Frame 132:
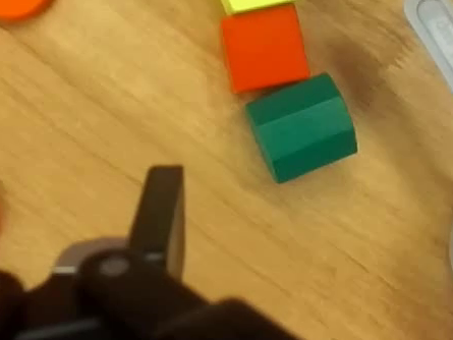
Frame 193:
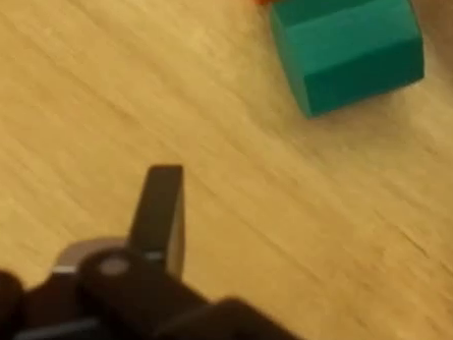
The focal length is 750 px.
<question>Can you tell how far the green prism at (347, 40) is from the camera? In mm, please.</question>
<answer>approximately 214 millimeters</answer>
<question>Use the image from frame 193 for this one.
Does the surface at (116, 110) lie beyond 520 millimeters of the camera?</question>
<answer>no</answer>
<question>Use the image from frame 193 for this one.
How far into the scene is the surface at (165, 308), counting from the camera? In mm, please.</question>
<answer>approximately 105 millimeters</answer>
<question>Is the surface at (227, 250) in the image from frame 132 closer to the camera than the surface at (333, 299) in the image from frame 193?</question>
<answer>no</answer>
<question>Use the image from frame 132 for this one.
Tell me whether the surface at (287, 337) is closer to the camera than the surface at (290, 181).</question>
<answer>yes</answer>
